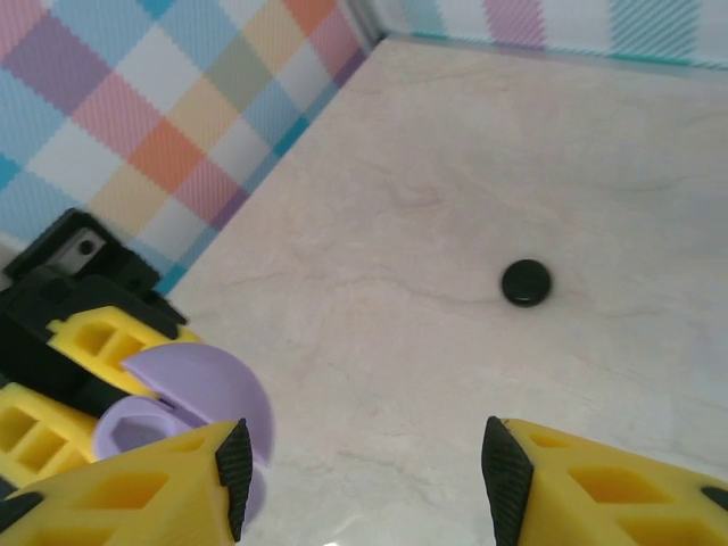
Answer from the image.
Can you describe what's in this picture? A yellow and black gripper with a light purple part reaches over a pale marbled surface holding a small round black object, with colorful checkered material behind it.
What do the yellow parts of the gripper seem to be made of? Plastic
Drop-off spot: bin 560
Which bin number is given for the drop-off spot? The drop-off spot is bin 560.
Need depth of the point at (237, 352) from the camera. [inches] 23.3 in.
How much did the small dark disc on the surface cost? I can't tell its price from the photo.
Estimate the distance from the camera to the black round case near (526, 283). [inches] 16.8 in.
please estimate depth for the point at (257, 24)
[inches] 27.4 in.
